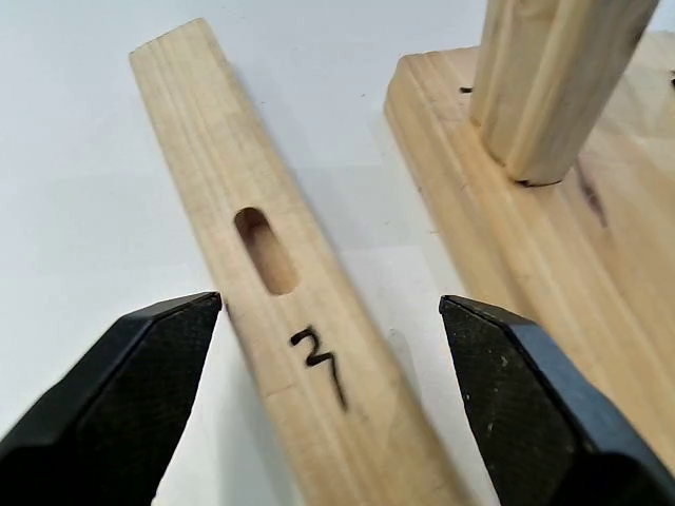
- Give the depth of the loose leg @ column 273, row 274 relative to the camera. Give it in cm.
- 10.3 cm
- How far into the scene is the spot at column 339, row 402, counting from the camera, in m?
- 0.085 m
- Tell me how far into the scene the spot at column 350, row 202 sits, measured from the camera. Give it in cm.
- 13.5 cm
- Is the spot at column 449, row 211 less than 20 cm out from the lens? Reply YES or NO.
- YES
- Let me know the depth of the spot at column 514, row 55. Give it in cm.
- 8.7 cm
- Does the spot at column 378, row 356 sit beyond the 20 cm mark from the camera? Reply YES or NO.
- NO
